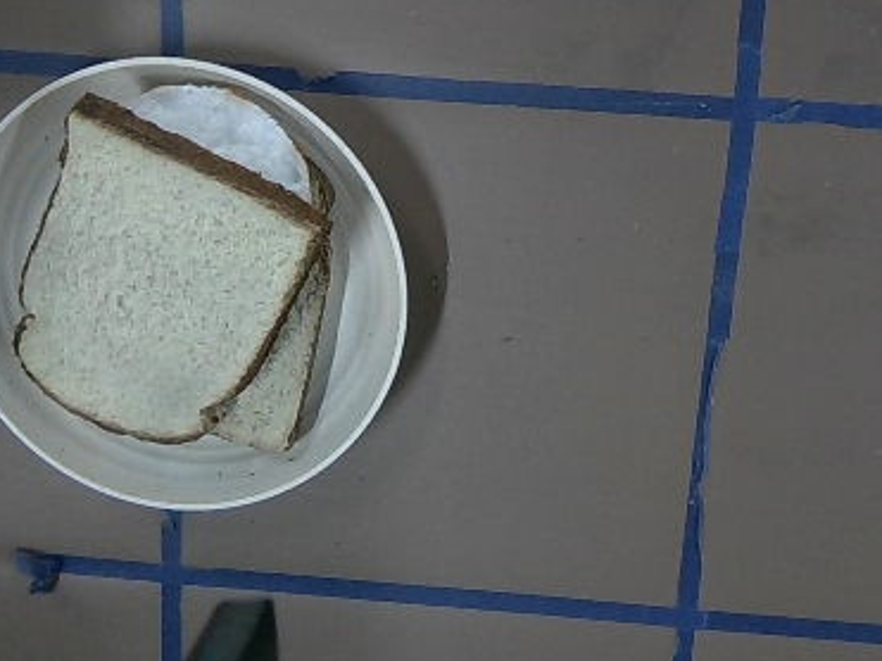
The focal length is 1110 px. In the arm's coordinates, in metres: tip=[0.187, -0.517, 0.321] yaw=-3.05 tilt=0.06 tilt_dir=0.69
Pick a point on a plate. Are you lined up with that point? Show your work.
Plate: pixel (10, 177)
Where the gripper would land: (594, 241)
Error right in the image: about -0.249 m
Error up in the image: about 0.035 m
Image right, in the arm's axes = (cos(yaw), sin(yaw)) = (cos(-3.05), sin(-3.05)) = (-0.996, -0.091)
Image up, in the arm's axes = (-sin(yaw), cos(yaw)) = (0.091, -0.996)
Move = error right * image right + error up * image up = -0.249 * (-0.996, -0.091) + 0.035 * (0.091, -0.996) = (0.251, -0.012) m
Target = tip + move = (0.187, -0.517) + (0.251, -0.012) = (0.438, -0.529) m
Length of the move = sqrt(0.251^2 + (-0.012)^2) = 0.251 m
Lined up (within 0.02 m)? 0.251 >= 0.02, so no
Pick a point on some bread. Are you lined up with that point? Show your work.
Bread: pixel (169, 260)
Where the gripper would land: (594, 241)
Error right in the image: about -0.172 m
Error up in the image: about 0.002 m
Image right, in the arm's axes = (cos(yaw), sin(yaw)) = (cos(-3.05), sin(-3.05)) = (-0.996, -0.091)
Image up, in the arm's axes = (-sin(yaw), cos(yaw)) = (0.091, -0.996)
Move = error right * image right + error up * image up = -0.172 * (-0.996, -0.091) + 0.002 * (0.091, -0.996) = (0.171, 0.014) m
Target = tip + move = (0.187, -0.517) + (0.171, 0.014) = (0.358, -0.503) m
Length of the move = sqrt(0.171^2 + 0.014^2) = 0.172 m
Lined up (within 0.02 m)? 0.172 >= 0.02, so no
